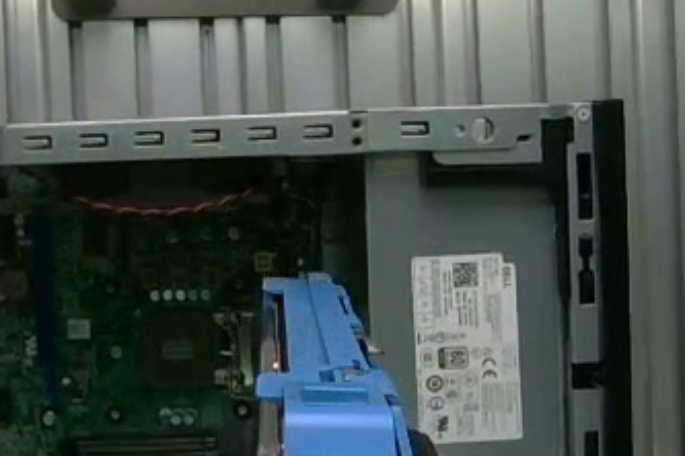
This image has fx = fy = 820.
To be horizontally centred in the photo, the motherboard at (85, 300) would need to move right.
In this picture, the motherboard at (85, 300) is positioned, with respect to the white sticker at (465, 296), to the left.
